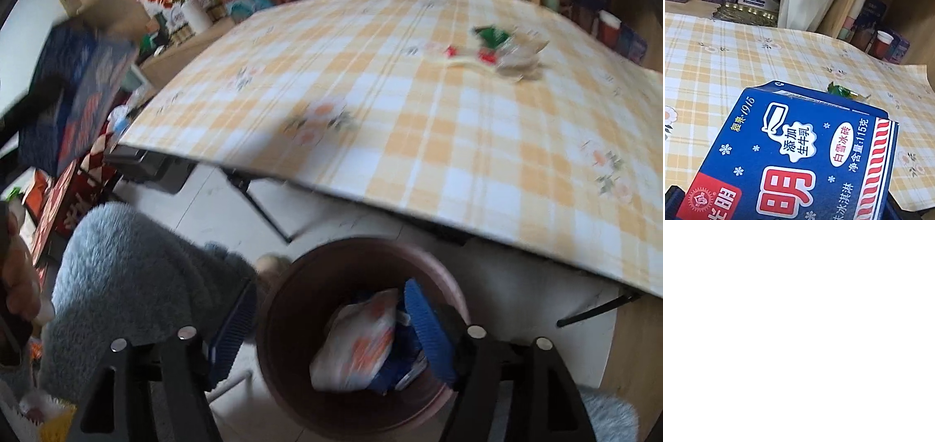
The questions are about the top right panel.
Can you tell how much farther the camera is from the surface at <721, 59> than from the surface at <682, 157>? In millimeters, please. Return JSON.
Answer:
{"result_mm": 206}
From the camera, how far is the blue ice-cream carton located at <789, 185>? In millimeters, please. Return JSON.
Answer:
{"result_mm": 95}
Less than 200 mm from the camera: is that where the surface at <689, 36> is? Return JSON.
Answer:
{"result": false}
